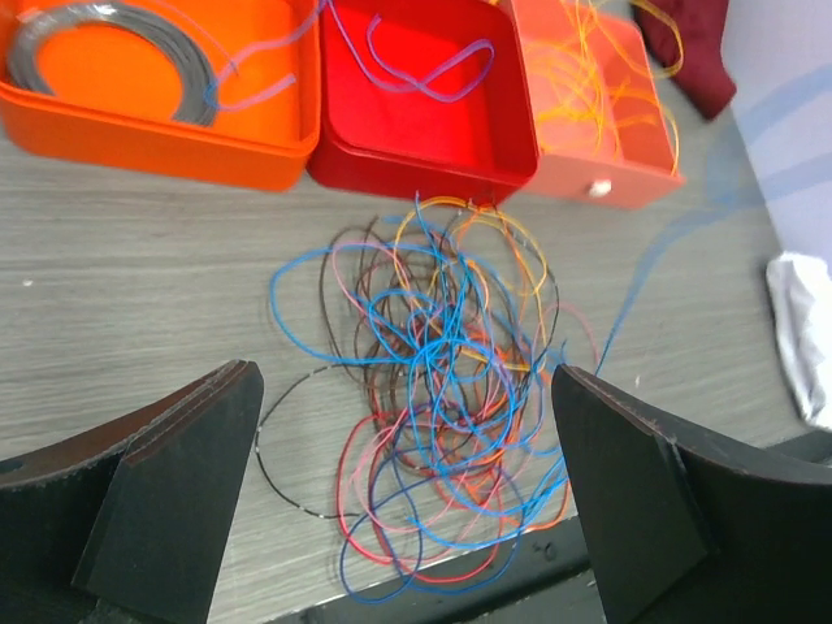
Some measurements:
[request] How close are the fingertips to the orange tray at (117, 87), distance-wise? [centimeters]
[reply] Looks like 32.7 centimeters.
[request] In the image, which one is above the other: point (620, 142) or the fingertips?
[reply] In the image, point (620, 142) is above the fingertips.
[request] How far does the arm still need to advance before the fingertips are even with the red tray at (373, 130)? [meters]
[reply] Approximately 0.314 meters.
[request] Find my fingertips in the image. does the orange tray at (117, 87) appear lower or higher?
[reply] In the image, the orange tray at (117, 87) appears higher than the fingertips.
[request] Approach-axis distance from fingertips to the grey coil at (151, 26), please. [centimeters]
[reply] 30.8 centimeters along the approach axis.
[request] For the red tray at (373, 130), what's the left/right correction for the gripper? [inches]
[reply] 1.2 inches left, roughly.
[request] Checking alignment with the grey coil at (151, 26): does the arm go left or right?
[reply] Going by the photo, left.
